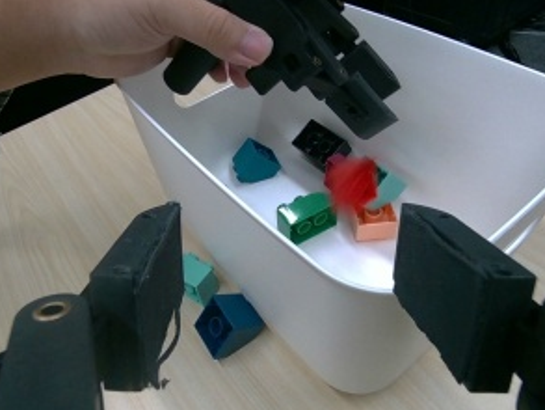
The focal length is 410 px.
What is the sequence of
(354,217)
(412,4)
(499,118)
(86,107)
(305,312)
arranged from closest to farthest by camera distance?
(305,312), (499,118), (354,217), (86,107), (412,4)

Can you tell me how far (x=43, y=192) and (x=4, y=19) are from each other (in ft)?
0.833

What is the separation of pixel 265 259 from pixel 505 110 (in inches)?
6.99

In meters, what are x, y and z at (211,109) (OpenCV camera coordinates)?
(-0.055, -0.085, 0.357)

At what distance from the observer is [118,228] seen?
373 millimetres

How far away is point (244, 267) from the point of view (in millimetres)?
247

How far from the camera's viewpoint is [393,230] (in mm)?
327

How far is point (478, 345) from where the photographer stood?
7.3cm

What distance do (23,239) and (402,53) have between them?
368mm

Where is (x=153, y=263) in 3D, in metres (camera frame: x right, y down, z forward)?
(-0.022, 0.011, 0.073)

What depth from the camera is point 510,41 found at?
1723 millimetres

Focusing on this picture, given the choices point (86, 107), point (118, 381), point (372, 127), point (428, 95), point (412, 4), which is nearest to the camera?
point (118, 381)

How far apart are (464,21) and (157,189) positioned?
1590 mm

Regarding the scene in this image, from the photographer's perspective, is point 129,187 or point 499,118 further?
point 129,187

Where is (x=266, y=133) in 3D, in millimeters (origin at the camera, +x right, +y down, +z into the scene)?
(-6, -73, 414)

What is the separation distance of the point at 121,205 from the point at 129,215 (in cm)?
1.7

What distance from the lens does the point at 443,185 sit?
32.2 cm

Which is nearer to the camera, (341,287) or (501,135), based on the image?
(341,287)

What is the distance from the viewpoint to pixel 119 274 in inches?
2.63

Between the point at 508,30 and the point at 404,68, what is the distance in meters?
1.737

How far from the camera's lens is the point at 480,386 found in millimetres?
75

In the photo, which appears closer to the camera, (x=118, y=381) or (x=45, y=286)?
(x=118, y=381)

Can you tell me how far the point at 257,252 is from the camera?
0.674ft
